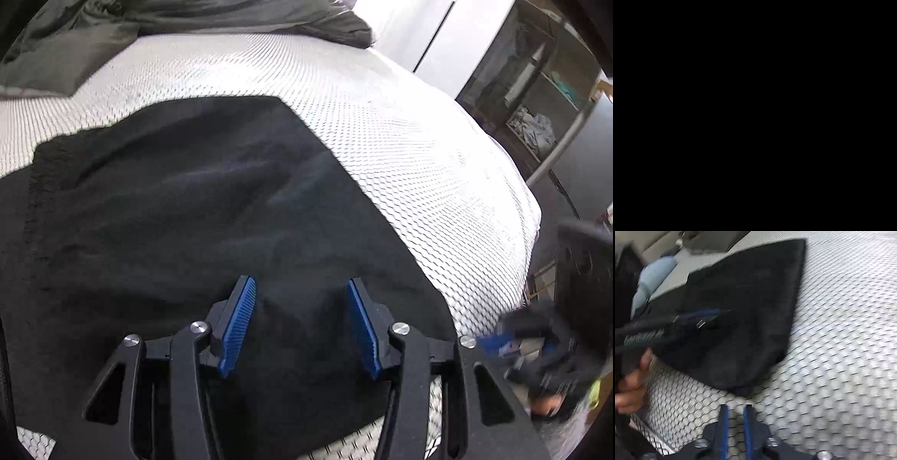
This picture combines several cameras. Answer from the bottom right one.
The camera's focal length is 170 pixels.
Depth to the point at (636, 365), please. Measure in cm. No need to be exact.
15 centimeters
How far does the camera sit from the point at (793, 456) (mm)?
66 millimeters
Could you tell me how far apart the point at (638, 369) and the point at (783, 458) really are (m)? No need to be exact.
0.17 meters
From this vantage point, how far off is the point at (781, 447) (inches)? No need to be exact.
3 inches
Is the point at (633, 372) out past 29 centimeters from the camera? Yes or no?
No
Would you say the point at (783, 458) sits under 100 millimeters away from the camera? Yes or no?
Yes
